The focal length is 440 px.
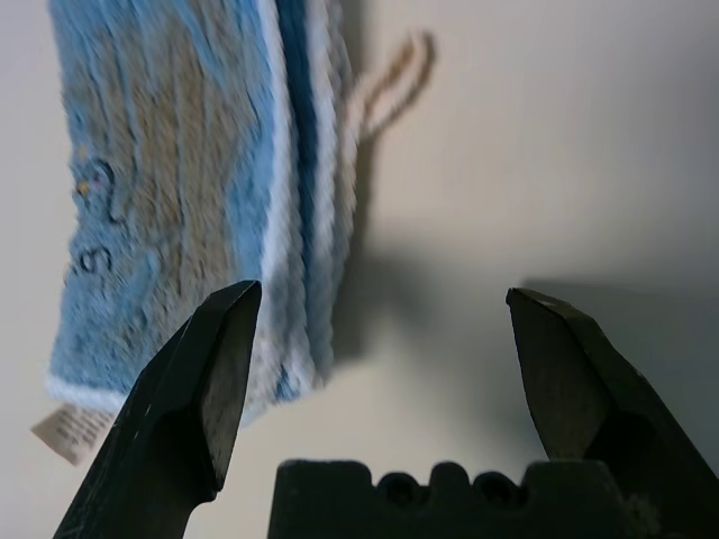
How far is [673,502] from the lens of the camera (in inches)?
2.70

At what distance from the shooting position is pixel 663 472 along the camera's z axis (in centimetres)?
7.1

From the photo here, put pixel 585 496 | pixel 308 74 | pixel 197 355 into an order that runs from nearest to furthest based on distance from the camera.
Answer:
pixel 585 496 < pixel 197 355 < pixel 308 74

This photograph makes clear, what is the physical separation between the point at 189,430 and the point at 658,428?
0.267 ft

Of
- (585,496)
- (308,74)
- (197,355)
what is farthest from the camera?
(308,74)

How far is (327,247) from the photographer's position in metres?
0.145

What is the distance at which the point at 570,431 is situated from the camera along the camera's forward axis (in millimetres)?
92

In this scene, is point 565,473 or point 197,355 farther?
point 197,355

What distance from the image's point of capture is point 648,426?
0.075 metres

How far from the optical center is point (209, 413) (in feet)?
0.278

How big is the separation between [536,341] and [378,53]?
11.1cm

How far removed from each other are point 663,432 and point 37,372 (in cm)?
28.6

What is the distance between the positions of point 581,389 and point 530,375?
0.022 m

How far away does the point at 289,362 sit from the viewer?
14.4 centimetres

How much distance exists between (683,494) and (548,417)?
1.39 inches

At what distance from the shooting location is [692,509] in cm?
6.5

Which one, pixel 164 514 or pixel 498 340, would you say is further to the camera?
pixel 498 340

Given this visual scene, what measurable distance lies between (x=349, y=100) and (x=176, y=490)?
11.9 centimetres

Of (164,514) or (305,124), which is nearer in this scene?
(164,514)

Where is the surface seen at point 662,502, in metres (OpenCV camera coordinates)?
(0.050, 0.038, 0.070)

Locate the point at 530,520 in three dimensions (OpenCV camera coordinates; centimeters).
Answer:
(2.3, 3.3, 5.7)

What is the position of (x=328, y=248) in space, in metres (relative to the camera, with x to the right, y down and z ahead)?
(-0.008, -0.007, 0.145)

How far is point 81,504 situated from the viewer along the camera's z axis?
0.203 feet
